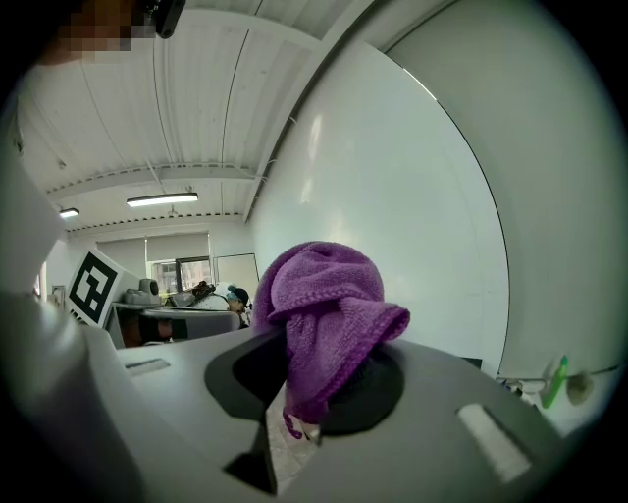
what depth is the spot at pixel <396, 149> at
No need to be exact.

0.6 m

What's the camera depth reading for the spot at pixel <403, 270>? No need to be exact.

0.6 m

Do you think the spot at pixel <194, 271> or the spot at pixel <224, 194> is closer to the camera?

the spot at pixel <224, 194>

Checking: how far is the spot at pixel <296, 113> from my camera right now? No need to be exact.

1.3 m

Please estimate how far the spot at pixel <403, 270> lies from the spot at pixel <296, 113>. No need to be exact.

1.8 m

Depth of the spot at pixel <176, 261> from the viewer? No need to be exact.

2.9 m

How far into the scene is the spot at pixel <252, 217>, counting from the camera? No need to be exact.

3.3 m

